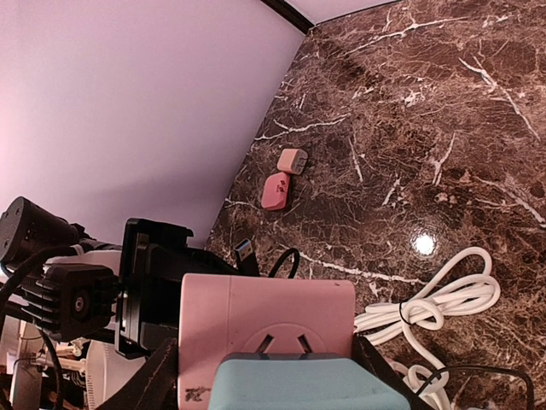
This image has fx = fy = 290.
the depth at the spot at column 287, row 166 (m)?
0.496m
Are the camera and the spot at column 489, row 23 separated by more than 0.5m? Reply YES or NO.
NO
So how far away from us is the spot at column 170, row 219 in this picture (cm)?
69.3cm
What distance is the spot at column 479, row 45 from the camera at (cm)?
28.0cm
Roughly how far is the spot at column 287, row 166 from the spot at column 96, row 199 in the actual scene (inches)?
17.3in
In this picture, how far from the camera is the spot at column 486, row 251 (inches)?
8.7in
